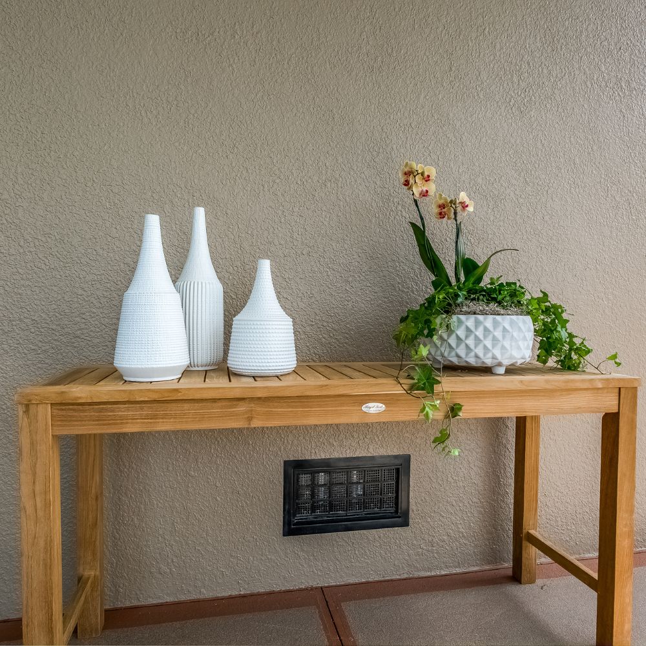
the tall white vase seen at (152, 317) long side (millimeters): 354
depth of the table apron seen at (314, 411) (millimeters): 1488
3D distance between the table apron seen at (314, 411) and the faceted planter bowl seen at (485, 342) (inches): 17.2
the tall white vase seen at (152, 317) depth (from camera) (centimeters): 147.1
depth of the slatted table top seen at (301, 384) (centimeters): 146.7
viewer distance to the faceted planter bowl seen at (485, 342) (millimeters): 1605
